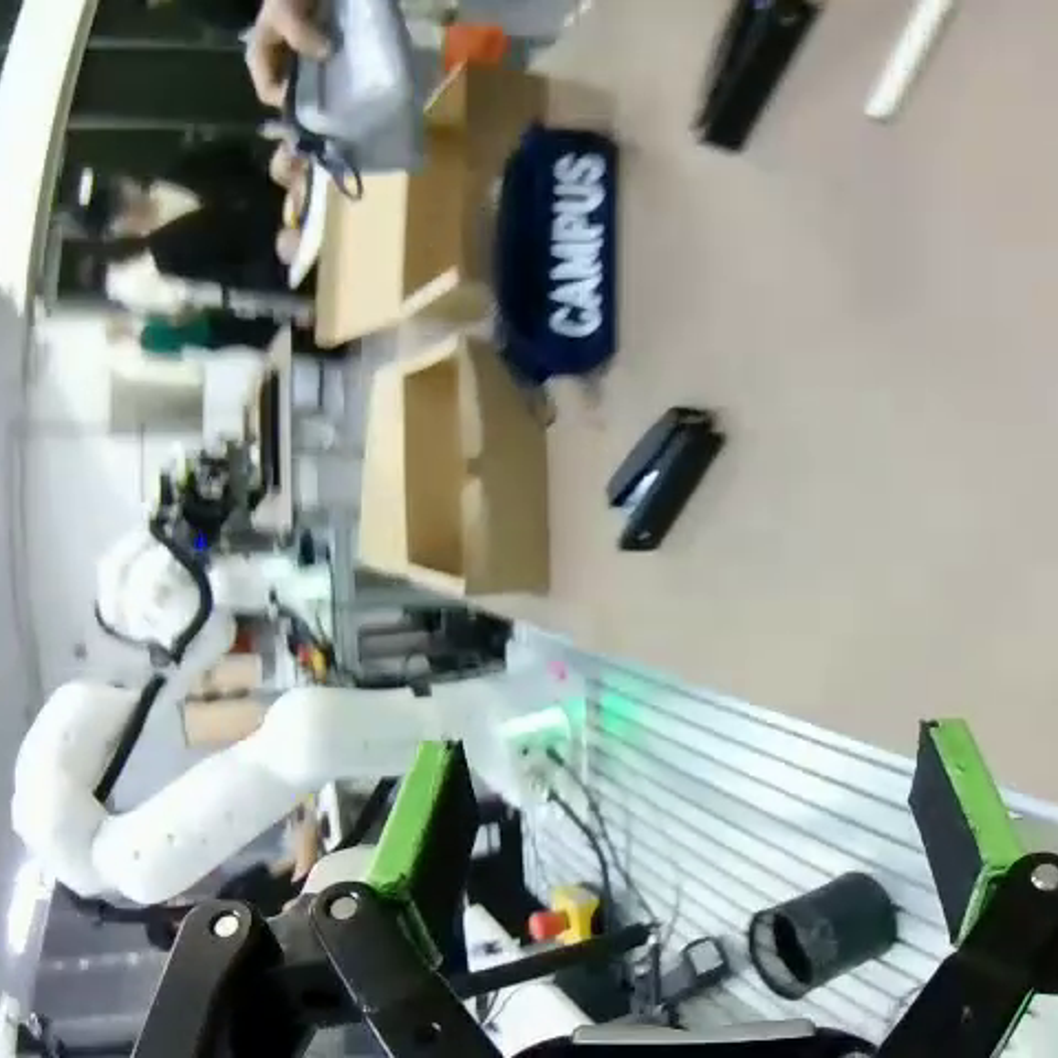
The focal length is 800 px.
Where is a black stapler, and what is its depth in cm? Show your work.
Position in the image: (660, 474)
Endpoints: (629, 457), (688, 495)
Size in the image = √((688 - 629)² + (495 - 457)²) = 70 px
Real size ≈ 5.1 cm
Depth = focal length · real size / size in the image = 800 · 5.1 / 70 = 58.3 cm
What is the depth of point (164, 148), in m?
4.726
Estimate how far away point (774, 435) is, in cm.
48.2
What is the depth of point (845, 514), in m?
0.438
